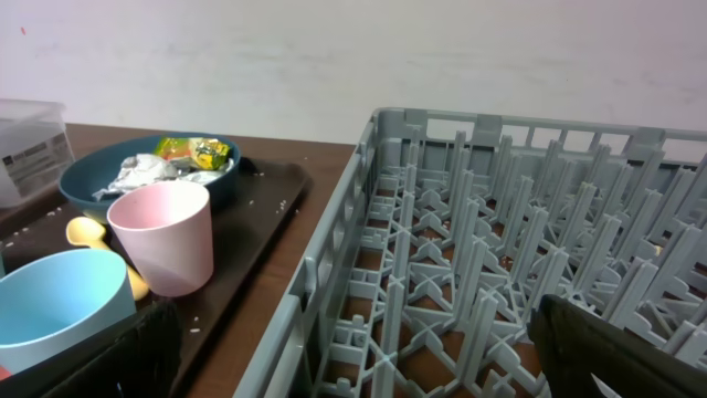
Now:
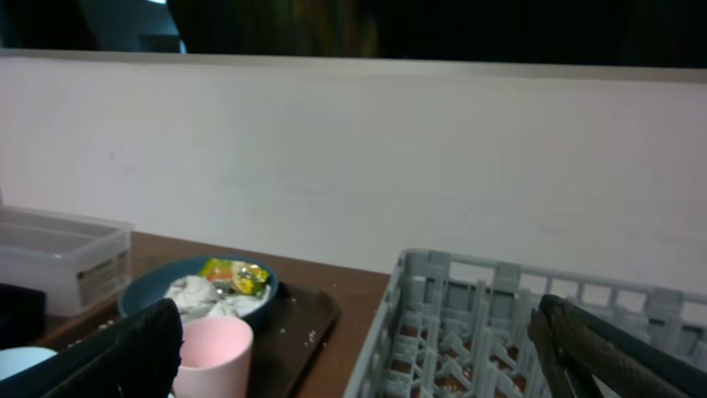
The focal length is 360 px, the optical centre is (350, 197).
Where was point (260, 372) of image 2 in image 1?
[229, 240]
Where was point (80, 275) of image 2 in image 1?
[6, 160]
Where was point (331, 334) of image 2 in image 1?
[304, 202]
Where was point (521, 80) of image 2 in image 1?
out of view
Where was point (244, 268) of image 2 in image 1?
[202, 143]
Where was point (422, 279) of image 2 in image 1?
[397, 140]
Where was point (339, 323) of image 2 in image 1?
[312, 191]
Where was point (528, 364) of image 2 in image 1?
[506, 211]
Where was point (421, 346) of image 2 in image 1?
[398, 204]
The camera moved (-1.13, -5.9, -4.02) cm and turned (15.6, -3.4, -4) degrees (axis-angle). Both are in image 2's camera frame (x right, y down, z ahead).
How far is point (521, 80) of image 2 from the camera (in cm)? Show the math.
Match in image 1: out of view, so can't triangulate
Depth by eye ≈ 54.1 cm
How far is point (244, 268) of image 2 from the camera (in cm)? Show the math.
Match in image 1: (202, 143)
Lens distortion: small
With the camera's turn undone = (202, 143) rotated by (-15.6, 3.4, 4) degrees = (228, 232)
Parallax in y = 232 - 268 = -36 px
Pixels from centre = 232 - 197 = 35 px
Depth = (focal length · move down - pixels from centre · move ahead) / parallax = (360 · (-5.9) - 35 · (-4.02)) / (-36) = (-2124 - (-140.7)) / (-36) = -1983.3 / (-36) = 55.1 cm
